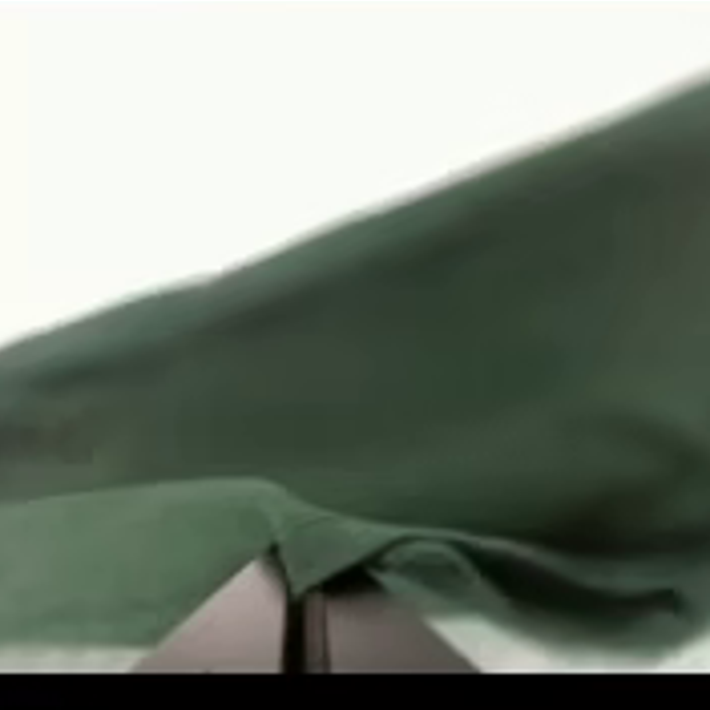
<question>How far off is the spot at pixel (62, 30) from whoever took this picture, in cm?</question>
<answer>It's about 50.9 centimetres away.</answer>
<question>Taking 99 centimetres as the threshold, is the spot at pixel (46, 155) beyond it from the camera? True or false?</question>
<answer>False</answer>
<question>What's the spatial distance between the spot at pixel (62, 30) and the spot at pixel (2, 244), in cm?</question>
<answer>Approximately 12.5 centimetres.</answer>
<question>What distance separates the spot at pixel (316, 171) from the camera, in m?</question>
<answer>Its depth is about 0.394 metres.</answer>
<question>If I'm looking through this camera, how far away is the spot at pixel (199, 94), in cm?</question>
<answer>44.0 centimetres.</answer>
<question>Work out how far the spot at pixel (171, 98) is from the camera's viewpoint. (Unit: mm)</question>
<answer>I'd say 452 millimetres.</answer>
